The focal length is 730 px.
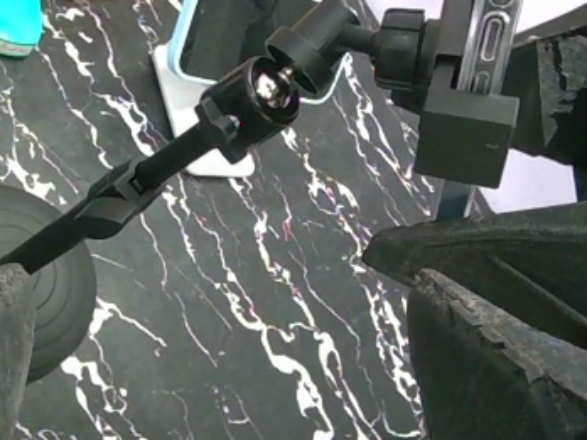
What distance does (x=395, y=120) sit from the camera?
748 millimetres

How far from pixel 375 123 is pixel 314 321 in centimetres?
25.1

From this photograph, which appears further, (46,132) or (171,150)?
(46,132)

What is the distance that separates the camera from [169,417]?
43.1cm

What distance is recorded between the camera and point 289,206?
58.4cm

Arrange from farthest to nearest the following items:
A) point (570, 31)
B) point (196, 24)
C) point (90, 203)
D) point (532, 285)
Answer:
1. point (196, 24)
2. point (90, 203)
3. point (570, 31)
4. point (532, 285)

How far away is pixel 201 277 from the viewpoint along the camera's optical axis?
0.492 meters

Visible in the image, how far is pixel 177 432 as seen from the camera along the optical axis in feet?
1.414

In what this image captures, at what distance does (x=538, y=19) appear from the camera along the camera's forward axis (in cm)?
74.9

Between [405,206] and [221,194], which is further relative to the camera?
[405,206]

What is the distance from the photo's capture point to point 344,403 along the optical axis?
1.752ft

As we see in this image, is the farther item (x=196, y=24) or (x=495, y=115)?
(x=196, y=24)

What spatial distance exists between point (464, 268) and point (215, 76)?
0.307 meters

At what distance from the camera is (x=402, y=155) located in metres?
0.730

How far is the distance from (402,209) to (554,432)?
60.8 cm

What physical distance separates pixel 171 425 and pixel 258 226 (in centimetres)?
17.5

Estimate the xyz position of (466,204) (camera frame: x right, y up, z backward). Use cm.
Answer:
(4.9, 0.5, -21.3)

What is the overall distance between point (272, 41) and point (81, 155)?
258mm

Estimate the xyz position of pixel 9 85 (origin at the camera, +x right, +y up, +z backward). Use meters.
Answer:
(-0.182, 0.086, -0.449)

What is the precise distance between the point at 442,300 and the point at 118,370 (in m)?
0.327

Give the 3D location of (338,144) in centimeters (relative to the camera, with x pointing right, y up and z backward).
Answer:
(3.9, 6.9, -66.5)

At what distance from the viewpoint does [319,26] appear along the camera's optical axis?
0.804 ft

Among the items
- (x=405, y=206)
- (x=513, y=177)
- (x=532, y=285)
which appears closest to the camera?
(x=532, y=285)
